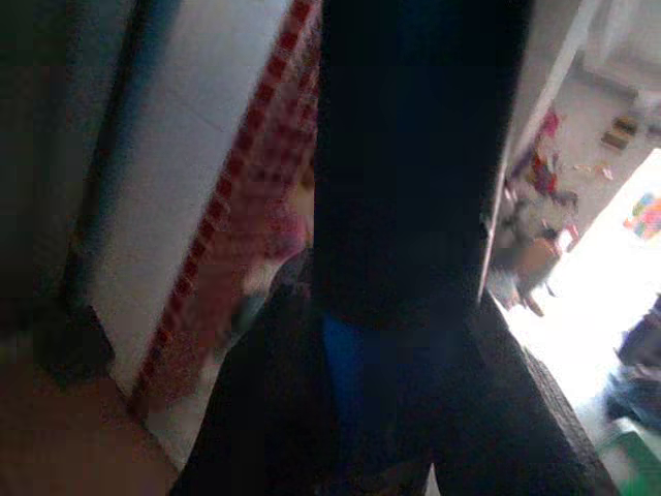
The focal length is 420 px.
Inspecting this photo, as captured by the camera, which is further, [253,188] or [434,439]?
[253,188]

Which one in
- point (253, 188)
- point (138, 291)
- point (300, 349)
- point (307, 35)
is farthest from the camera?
point (138, 291)

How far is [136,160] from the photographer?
3.002ft

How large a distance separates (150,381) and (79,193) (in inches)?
16.93

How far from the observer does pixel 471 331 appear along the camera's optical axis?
6.6 centimetres

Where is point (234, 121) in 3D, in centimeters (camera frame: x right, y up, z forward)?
(-17.2, 22.6, 76.4)

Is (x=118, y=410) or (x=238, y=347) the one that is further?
(x=118, y=410)

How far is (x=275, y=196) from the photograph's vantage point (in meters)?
0.866

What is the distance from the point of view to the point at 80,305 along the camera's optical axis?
103.9 centimetres

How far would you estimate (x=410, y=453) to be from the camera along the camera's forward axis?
0.069 meters

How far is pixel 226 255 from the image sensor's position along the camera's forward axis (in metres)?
0.850

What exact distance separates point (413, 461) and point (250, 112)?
74.0cm

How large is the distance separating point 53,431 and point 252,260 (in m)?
0.517

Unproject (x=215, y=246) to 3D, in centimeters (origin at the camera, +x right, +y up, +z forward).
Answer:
(-21.9, -0.2, 80.7)

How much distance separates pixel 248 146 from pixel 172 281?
0.335 m

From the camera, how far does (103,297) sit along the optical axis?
3.306ft

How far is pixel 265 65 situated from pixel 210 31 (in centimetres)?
16.0

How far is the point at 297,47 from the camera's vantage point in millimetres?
679

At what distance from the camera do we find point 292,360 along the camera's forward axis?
0.201 feet

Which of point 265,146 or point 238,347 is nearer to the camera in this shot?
point 238,347

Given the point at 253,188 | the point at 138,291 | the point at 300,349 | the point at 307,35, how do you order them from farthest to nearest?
the point at 138,291
the point at 253,188
the point at 307,35
the point at 300,349

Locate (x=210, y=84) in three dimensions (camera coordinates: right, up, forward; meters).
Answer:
(-0.225, 0.305, 0.790)

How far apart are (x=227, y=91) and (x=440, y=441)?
0.794 metres
